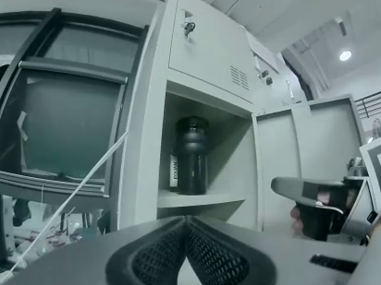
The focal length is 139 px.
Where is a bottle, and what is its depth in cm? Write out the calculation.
Position in the image: (190, 156)
Edges: (173, 155), (206, 155)
Size in the image = 206 - 173 = 33 px
True size ≈ 7.9 cm
Depth = focal length * true size / size in the image = 139 * 7.9 / 33 = 33.3 cm
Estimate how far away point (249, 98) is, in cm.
36.8
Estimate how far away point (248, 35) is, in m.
0.509
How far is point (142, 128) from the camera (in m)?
0.207
